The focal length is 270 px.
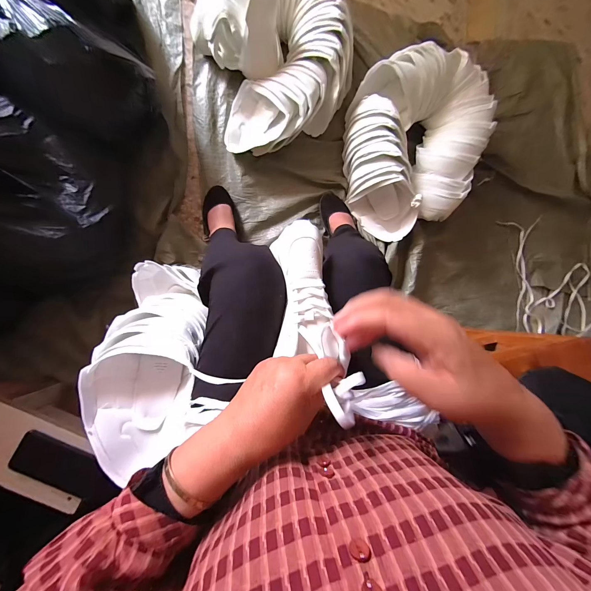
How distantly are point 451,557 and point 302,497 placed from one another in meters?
0.100

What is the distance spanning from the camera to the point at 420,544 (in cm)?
17.2

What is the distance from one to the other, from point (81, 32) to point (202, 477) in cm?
83.8

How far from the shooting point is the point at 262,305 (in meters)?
0.340

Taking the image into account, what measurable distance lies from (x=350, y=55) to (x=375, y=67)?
78mm

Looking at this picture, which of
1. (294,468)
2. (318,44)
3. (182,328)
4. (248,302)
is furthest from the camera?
(318,44)

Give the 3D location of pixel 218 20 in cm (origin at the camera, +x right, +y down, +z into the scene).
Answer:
(-19.8, -71.0, 68.5)

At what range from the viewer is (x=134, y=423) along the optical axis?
1.422 ft

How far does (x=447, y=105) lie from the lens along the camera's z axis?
2.543ft

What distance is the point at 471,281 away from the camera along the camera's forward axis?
0.940m

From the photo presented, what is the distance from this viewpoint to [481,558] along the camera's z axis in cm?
16.4

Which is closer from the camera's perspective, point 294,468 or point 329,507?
point 329,507

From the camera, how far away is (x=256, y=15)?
0.692m

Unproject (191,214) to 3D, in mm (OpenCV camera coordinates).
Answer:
(-317, -250, 816)

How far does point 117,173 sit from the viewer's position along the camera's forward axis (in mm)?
687

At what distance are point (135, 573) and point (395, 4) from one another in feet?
4.996

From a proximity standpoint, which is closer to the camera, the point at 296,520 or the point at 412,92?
the point at 296,520

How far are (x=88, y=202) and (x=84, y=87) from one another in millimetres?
237

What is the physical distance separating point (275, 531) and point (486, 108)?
105.1cm

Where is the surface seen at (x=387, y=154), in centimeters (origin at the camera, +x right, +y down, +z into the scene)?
(25.5, -39.2, 73.7)

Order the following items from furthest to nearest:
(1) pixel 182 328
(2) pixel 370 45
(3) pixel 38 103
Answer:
(2) pixel 370 45 > (3) pixel 38 103 > (1) pixel 182 328

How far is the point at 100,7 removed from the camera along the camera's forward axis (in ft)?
2.373

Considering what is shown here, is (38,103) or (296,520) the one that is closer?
(296,520)
